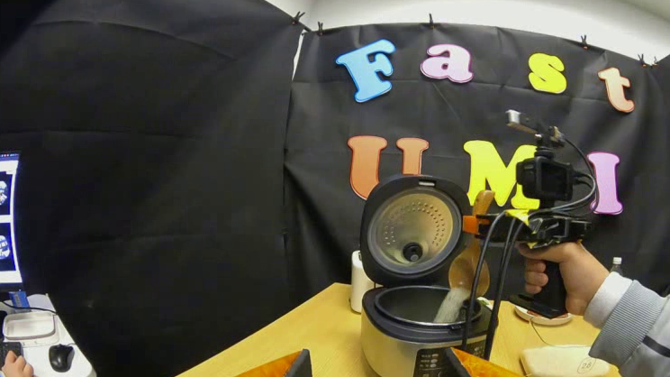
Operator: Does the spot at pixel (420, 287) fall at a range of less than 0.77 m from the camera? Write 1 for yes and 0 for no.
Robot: 1
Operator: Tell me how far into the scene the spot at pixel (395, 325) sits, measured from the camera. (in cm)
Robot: 36.6 cm.
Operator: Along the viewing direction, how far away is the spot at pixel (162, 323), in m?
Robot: 0.701 m.
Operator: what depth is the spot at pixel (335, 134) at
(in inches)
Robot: 46.3 in.
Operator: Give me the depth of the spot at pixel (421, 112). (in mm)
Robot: 1105 mm.
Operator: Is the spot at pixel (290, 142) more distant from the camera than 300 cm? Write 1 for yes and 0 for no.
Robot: 0
